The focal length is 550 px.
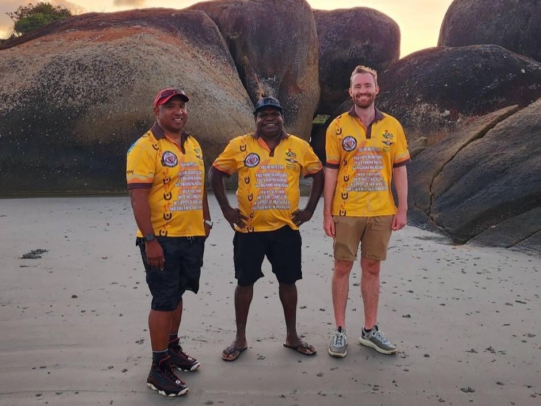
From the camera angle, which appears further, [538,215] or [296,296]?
[538,215]

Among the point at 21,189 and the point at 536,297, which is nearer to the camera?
the point at 536,297

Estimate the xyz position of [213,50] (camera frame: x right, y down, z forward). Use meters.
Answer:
(-1.30, -3.44, 12.49)

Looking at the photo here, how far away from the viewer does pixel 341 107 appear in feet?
46.9

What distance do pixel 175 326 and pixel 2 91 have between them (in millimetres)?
8439

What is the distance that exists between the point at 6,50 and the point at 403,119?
832cm

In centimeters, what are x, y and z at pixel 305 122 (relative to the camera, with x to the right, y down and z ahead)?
(92, -213, 1453)

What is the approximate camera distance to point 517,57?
12.8 meters

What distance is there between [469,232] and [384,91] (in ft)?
25.1

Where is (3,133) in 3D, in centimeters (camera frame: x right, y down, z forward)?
(-466, -121, 963)

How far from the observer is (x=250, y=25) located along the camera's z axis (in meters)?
13.6

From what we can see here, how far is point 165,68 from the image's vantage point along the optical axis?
10.4 m

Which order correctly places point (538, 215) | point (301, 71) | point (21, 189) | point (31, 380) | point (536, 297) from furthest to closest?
1. point (301, 71)
2. point (21, 189)
3. point (538, 215)
4. point (536, 297)
5. point (31, 380)

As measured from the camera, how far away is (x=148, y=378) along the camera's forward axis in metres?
2.89

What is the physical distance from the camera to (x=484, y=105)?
12.0 metres

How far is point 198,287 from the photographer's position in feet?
9.98

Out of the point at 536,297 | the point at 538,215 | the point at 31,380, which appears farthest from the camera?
the point at 538,215

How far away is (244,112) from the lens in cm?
1130

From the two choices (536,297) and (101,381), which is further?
(536,297)

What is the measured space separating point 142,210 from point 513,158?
5575mm

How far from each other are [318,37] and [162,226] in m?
14.2

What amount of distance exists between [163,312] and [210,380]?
18.1 inches

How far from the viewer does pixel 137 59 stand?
10258mm
